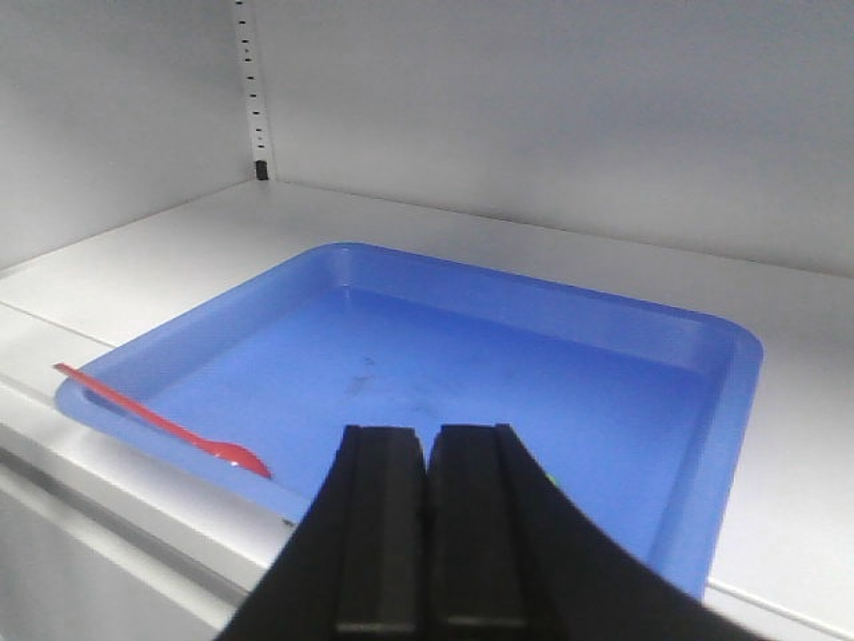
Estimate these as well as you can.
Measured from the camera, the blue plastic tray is 0.367 m away.
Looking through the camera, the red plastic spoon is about 0.327 m away.
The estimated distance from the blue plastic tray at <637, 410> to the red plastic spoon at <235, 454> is 0.215 m.
